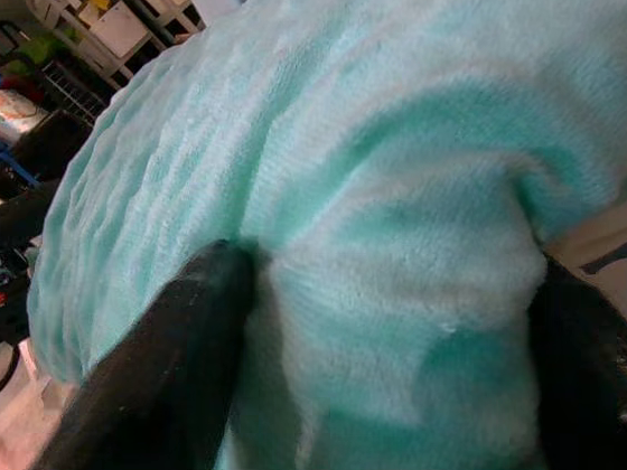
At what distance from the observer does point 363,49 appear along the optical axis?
3.59 inches

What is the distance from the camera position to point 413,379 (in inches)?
2.40

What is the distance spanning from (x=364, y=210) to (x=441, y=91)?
0.02 metres

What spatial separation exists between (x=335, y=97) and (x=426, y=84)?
0.02 metres

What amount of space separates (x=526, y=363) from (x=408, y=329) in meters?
0.02

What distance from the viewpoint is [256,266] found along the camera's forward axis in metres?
0.09

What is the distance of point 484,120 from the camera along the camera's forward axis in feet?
0.22

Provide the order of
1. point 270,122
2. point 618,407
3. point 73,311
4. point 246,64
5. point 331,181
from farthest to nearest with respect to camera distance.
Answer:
point 73,311
point 246,64
point 270,122
point 331,181
point 618,407

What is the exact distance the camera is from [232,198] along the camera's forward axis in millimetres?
104

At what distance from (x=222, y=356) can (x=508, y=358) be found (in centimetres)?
4.5

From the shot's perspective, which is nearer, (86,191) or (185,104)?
(185,104)

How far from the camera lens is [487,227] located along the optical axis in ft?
0.21

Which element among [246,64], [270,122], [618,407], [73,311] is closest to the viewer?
[618,407]

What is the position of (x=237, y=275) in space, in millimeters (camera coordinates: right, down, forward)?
(-14, 8, 85)

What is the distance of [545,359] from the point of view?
0.224ft

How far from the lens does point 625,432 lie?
5.8 centimetres

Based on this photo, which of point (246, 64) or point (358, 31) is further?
point (246, 64)

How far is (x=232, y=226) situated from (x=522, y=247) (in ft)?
0.20

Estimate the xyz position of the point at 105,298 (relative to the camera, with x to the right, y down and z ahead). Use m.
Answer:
(-0.061, 0.019, 0.137)

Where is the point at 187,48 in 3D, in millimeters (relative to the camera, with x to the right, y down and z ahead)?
(-56, -84, 207)

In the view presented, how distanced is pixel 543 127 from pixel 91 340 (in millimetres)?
136

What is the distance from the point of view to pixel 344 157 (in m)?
0.08

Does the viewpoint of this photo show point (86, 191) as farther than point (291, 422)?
Yes
